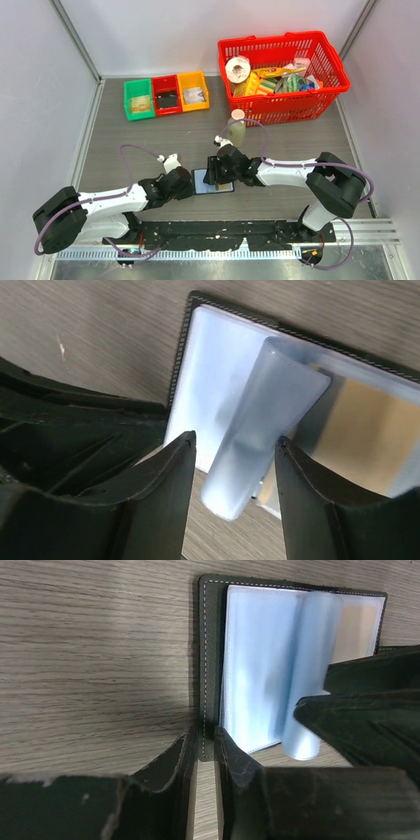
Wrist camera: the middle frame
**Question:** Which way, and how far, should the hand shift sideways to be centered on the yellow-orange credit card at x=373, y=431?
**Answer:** 63mm right

